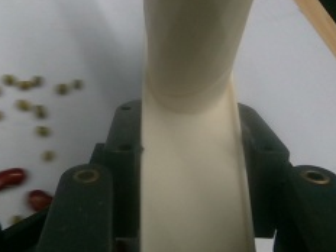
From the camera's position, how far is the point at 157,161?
85 mm

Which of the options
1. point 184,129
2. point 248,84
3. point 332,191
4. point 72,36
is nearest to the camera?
point 332,191

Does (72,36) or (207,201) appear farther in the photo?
(72,36)

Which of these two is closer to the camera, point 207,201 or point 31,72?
point 207,201

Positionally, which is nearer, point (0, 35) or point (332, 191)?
point (332, 191)

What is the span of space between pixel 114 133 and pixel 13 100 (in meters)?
0.067

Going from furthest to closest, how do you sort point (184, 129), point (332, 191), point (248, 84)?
point (248, 84) > point (184, 129) > point (332, 191)

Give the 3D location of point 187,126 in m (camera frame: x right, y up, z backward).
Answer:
(0.006, 0.000, -0.092)

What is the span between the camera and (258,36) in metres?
0.242

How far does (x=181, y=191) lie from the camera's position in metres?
0.080

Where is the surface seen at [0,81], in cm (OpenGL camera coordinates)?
(-7.1, 1.9, -13.1)

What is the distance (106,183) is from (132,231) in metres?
0.017

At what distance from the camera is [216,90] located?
0.094 meters

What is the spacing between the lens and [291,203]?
0.226 ft

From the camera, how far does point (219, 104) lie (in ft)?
0.316

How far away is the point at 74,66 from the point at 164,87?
0.075 meters

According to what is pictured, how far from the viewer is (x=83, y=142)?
0.138 meters

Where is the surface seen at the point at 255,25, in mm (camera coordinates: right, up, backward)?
(68, 79, -246)

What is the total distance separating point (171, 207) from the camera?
7.8 cm

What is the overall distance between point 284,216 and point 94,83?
10.9 cm

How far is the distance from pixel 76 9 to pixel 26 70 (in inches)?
1.93

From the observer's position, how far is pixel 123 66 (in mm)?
166
